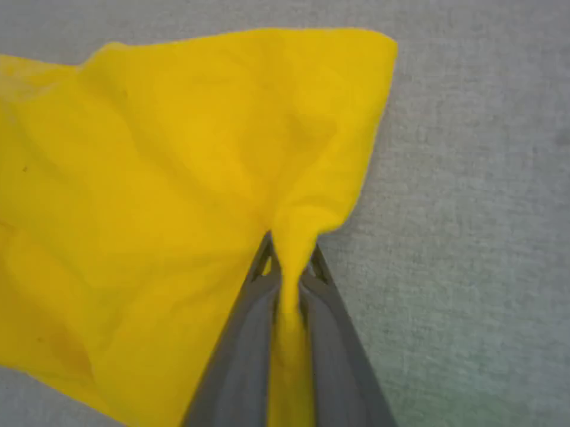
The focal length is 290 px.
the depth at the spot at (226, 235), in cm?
10.8
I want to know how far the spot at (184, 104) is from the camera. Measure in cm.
11.5
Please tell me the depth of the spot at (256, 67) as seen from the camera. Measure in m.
0.110
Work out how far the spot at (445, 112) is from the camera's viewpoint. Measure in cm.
10.5
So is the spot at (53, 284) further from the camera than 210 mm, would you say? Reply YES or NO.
NO
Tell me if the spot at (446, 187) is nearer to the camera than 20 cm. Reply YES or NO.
YES
